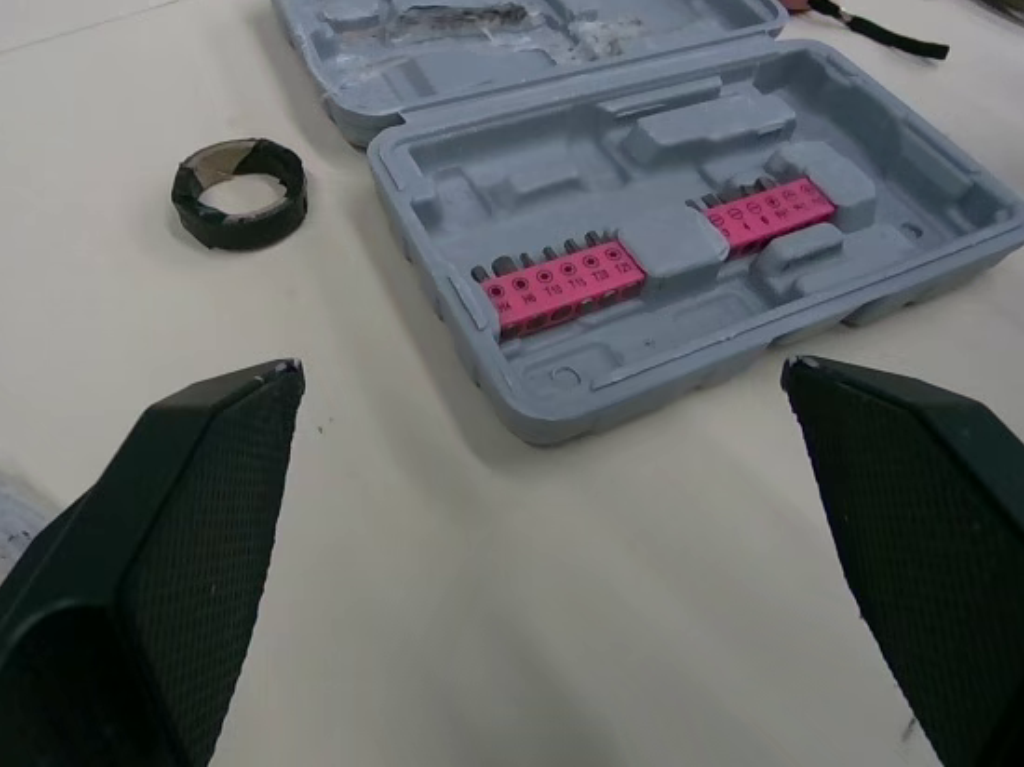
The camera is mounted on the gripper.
Query: If the camera panned left, would the black tape roll's distance from the centre of the view grow?
Result: No.
Query: Someone facing the camera is told to glance toward the black tape roll. With 12 o'clock straight ahead, should they glance nearer 3 o'clock or 9 o'clock?
Result: 3 o'clock.
